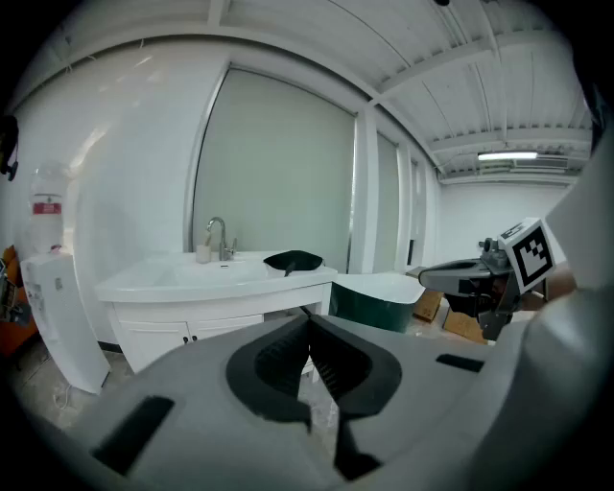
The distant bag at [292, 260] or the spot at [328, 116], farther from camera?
the spot at [328, 116]
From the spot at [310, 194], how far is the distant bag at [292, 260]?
roughly 71.7 centimeters
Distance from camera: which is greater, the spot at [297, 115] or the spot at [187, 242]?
the spot at [297, 115]
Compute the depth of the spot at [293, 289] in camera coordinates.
roughly 57.7 centimeters
